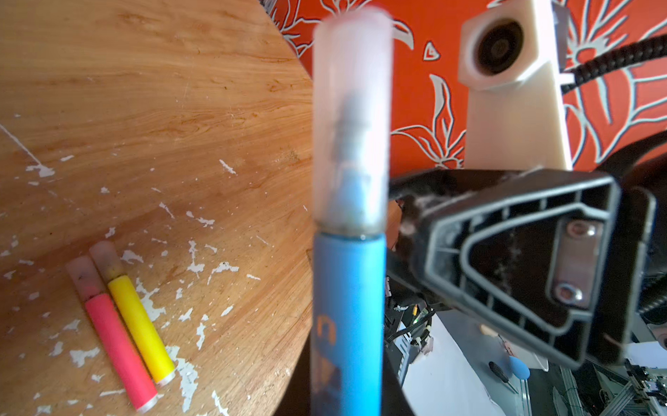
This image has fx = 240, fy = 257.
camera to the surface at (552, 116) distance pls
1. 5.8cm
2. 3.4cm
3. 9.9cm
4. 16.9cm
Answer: 3
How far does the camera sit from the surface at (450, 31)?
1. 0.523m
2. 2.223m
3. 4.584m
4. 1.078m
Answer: 1
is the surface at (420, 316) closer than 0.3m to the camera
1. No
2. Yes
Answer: 1
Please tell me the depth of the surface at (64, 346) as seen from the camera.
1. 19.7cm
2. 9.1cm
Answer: 1
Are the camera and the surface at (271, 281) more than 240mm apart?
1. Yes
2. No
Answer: 1
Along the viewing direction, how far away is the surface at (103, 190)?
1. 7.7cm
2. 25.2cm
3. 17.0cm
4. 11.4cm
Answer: 2
